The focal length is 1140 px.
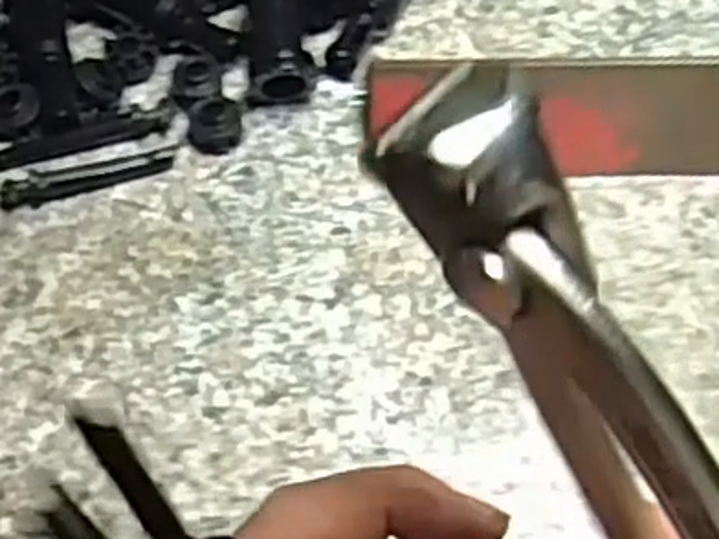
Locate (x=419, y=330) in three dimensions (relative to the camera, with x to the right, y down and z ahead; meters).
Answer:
(0.018, 0.019, 0.345)

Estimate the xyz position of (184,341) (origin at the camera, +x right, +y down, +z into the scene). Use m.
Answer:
(-0.053, 0.022, 0.342)

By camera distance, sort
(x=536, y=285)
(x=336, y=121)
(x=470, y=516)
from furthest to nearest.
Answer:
(x=336, y=121)
(x=470, y=516)
(x=536, y=285)

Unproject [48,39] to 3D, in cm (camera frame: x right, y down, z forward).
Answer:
(-10.8, -8.0, 38.8)

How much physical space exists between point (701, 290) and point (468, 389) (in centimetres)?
7.9

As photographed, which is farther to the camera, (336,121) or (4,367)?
(336,121)

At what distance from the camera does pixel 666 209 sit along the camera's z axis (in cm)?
37.0

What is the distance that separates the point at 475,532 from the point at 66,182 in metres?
0.212

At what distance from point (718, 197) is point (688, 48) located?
0.209 ft

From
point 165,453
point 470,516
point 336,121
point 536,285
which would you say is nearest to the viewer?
point 536,285

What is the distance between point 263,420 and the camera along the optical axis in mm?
329

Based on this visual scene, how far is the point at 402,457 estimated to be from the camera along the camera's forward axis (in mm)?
324

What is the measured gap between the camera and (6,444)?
323 mm

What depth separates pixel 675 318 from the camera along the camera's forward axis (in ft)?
1.143

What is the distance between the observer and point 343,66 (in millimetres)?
396

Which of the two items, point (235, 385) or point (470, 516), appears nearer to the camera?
point (470, 516)

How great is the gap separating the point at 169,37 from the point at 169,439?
5.86 inches

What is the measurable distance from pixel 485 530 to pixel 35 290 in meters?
0.191

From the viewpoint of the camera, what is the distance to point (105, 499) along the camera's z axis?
316 mm

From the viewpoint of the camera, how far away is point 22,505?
314 mm

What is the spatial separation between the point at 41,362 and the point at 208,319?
5.2 centimetres

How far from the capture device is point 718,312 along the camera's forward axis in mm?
350
